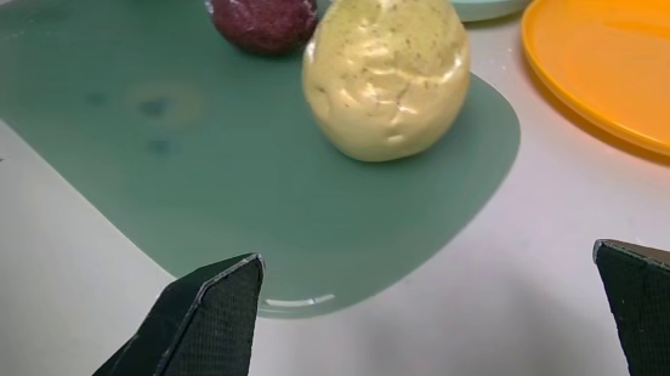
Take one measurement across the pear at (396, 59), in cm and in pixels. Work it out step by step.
Physical span ≈ 7.1 cm
Edge pixels: (312, 111), (460, 21)
Span in the image = √((460 − 312)² + (111 − 21)²) = 173 px
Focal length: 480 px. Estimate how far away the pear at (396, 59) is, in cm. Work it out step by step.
Depth = focal length × physical span / span in the image = 480 × 7.1 / 173 = 19.7 cm
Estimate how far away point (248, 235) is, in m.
0.202
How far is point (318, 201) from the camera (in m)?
0.218
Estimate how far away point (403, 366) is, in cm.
17.1
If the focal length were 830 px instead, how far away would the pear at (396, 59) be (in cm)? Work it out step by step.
Depth = focal length × physical span / span in the image = 830 × 7.1 / 173 = 34.1 cm
